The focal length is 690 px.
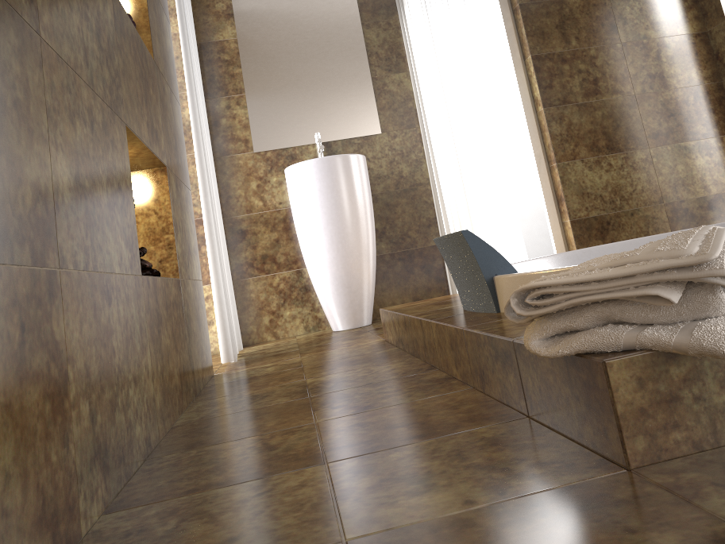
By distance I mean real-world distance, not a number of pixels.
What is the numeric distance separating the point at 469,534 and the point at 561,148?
3.76 meters

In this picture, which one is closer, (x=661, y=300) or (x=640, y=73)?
(x=661, y=300)

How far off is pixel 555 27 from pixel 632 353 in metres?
3.86

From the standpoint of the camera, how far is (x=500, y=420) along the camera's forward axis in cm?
120

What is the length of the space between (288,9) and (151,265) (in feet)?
8.71

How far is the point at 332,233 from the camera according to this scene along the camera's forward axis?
3.61 m

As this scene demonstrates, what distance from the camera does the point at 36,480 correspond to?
2.84 feet

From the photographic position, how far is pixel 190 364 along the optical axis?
2183 mm

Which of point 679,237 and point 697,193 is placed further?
point 697,193

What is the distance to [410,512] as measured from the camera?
0.86 m

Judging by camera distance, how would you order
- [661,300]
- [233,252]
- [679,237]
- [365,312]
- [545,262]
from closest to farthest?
[661,300]
[679,237]
[545,262]
[365,312]
[233,252]

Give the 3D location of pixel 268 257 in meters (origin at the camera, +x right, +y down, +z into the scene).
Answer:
(-0.54, -0.09, 3.99)

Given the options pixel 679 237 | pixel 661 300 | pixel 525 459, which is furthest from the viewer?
pixel 525 459

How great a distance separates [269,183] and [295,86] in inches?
23.8

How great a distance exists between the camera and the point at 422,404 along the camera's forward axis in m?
1.45

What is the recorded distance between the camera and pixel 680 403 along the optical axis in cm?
86

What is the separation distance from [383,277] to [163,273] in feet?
6.63

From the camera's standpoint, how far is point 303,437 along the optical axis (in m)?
1.37

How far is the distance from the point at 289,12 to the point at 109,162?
2960 millimetres

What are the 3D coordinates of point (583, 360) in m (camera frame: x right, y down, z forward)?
(0.28, 0.11, 0.91)

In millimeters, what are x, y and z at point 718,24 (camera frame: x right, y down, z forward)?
(2333, -1593, 4215)

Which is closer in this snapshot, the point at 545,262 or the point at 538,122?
the point at 545,262

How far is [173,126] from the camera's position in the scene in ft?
8.10
